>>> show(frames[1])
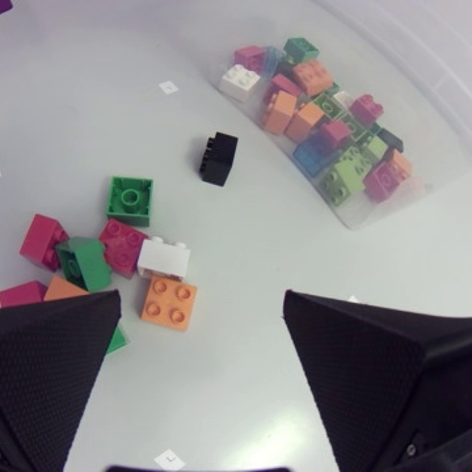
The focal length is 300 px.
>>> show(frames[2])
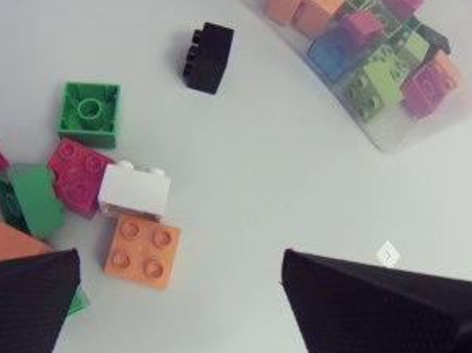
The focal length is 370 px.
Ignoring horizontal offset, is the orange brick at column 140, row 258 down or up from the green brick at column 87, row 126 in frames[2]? down
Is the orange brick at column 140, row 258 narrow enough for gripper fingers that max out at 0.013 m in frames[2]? no
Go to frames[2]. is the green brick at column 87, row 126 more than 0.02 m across yes
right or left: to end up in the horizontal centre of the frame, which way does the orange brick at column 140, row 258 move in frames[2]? right
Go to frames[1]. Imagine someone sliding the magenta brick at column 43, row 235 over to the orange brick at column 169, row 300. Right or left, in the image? right
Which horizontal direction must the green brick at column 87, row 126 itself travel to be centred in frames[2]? right
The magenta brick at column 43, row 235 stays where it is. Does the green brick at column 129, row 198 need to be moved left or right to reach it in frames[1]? left
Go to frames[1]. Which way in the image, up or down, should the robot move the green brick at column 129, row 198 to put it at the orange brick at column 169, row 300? down
